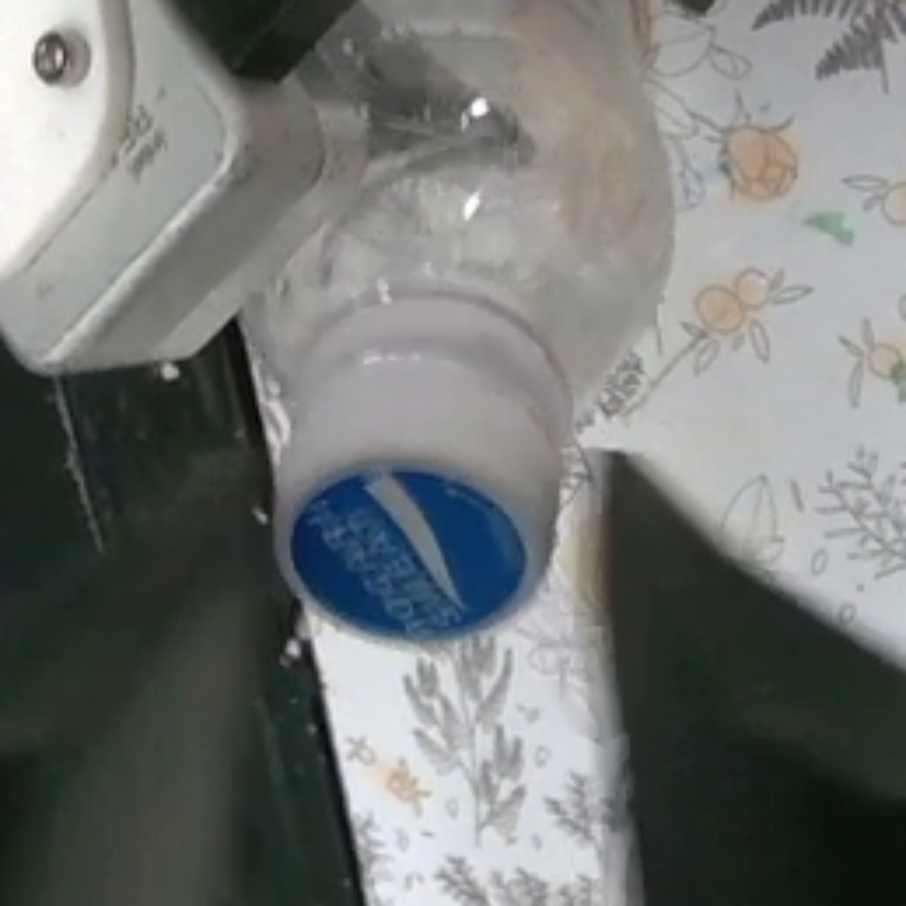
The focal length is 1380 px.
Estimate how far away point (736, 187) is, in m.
0.341
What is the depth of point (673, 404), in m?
0.361
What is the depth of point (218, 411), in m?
0.419
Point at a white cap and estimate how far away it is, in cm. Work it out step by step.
Position in the image: (421, 456)
Opposite edges: (397, 637), (444, 298)
Apparent size = √((444 − 397)² + (637 − 298)²) = 342 px
Actual size ≈ 3.7 cm
Depth = focal length × actual size / apparent size = 1380 × 3.7 / 342 = 14.9 cm
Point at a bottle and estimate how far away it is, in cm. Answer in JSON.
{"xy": [439, 334], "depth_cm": 15.1}
